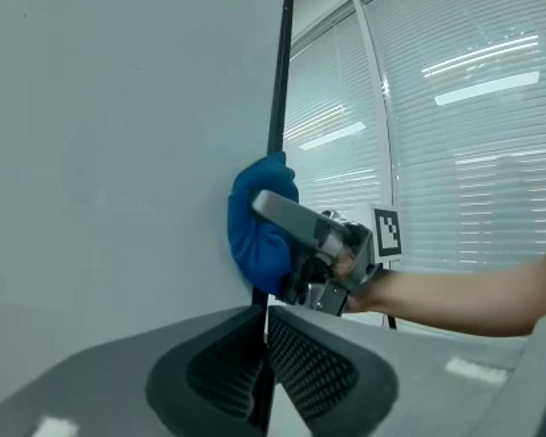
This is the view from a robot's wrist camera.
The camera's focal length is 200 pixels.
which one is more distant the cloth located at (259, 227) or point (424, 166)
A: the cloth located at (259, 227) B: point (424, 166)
B

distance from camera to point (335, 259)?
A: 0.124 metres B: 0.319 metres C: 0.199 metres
C

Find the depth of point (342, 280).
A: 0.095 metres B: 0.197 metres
B

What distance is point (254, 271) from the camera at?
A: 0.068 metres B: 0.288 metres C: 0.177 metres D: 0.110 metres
C

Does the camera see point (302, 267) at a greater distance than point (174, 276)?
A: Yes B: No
A

